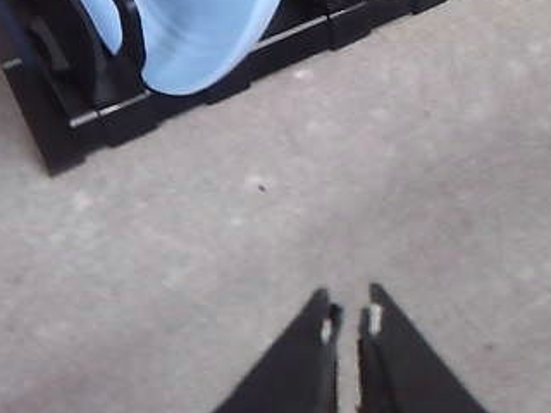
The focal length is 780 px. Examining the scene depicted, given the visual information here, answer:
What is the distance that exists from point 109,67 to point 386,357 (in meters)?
0.287

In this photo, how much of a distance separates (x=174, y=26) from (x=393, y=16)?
121mm

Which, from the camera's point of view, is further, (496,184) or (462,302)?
(496,184)

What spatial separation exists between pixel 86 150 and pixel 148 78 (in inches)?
1.78

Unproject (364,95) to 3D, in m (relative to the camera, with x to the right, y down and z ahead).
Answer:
(0.045, -0.056, 0.393)

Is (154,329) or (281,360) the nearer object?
(281,360)

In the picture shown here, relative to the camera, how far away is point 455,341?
0.332m

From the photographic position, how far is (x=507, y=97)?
1.283 feet

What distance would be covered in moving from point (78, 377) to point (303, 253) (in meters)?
0.104

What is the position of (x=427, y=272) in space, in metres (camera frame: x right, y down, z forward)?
(0.067, 0.029, 0.346)

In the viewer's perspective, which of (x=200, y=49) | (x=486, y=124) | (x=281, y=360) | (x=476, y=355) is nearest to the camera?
(x=281, y=360)

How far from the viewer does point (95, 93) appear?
0.361 metres

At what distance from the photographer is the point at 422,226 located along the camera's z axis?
1.169 ft

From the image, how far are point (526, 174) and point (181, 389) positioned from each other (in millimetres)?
185

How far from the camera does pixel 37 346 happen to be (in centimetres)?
33.4

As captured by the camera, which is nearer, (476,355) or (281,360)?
(281,360)

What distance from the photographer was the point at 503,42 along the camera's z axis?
0.409 meters

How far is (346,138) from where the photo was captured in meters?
0.380

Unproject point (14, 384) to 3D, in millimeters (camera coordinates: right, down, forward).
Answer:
(-101, 69, 327)

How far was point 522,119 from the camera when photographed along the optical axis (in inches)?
15.12

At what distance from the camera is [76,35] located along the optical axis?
1.239ft

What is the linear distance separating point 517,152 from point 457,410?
305 mm

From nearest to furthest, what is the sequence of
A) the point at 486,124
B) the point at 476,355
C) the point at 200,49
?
the point at 476,355 → the point at 200,49 → the point at 486,124
